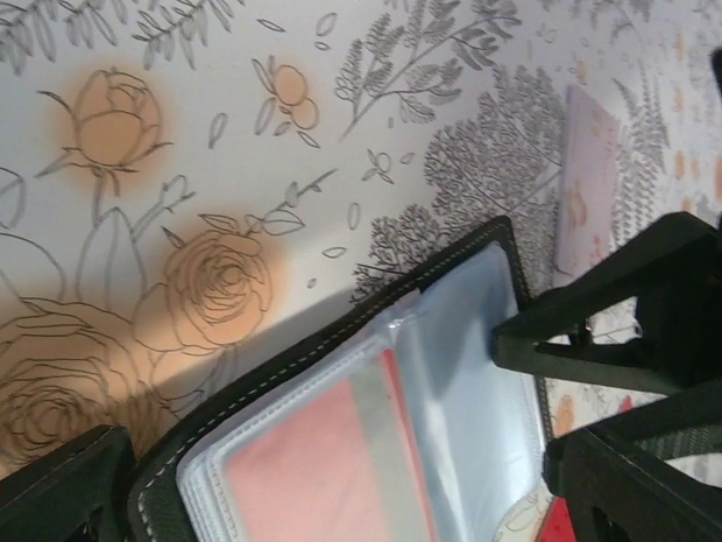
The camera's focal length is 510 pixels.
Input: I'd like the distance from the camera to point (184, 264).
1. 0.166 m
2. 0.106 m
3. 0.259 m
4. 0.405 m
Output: 2. 0.106 m
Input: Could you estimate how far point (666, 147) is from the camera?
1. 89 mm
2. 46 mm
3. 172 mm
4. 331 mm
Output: 4. 331 mm
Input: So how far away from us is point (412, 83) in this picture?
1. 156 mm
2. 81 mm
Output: 1. 156 mm
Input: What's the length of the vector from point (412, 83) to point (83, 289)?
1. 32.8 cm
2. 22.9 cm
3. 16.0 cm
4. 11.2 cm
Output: 4. 11.2 cm
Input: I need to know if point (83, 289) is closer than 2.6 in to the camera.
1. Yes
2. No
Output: 2. No
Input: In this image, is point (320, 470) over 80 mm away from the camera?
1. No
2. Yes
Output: 2. Yes
